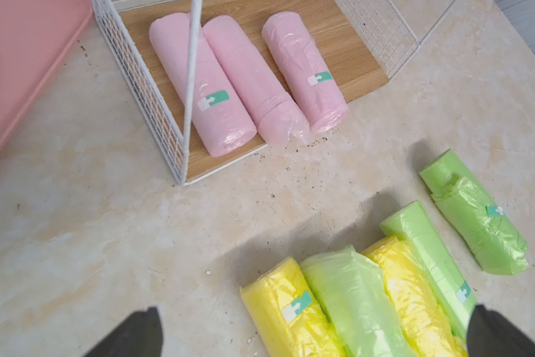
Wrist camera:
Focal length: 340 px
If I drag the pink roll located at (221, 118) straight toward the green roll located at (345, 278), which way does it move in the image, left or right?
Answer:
right
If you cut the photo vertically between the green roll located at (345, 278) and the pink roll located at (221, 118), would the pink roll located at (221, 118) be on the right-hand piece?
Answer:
no
